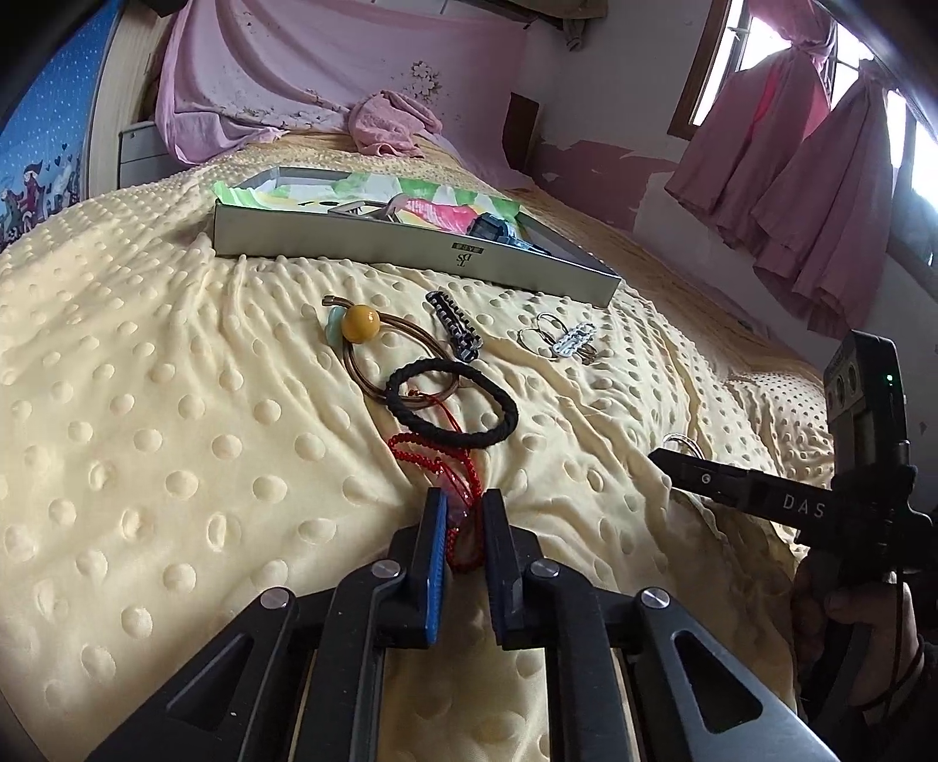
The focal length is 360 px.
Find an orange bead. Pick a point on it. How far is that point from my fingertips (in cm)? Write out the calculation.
Where the fingertips would meet: pixel (462, 502), depth ~ 13.1 cm
Orange bead: pixel (359, 324), depth ~ 15.4 cm
Ahead = object depth - fingertip depth = 15.4 - 13.1 = 2.3 cm
Right of the fingertips ~ -4.6 cm
Down from the fingertips ~ -7.2 cm
Straight-line distance = sqrt(ahead**2 + right**2 + down**2) = sqrt(2.3**2 + (-4.6)**2 + (-7.2)**2) = 8.8 cm
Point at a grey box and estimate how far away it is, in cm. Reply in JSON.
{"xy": [410, 243], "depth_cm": 22.4}
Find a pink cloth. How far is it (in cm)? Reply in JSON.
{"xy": [393, 122], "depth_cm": 95.1}
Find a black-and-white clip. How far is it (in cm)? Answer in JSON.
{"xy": [454, 326], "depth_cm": 19.5}
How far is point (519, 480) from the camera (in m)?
0.131
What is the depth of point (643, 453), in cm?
16.3
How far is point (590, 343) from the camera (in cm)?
24.5
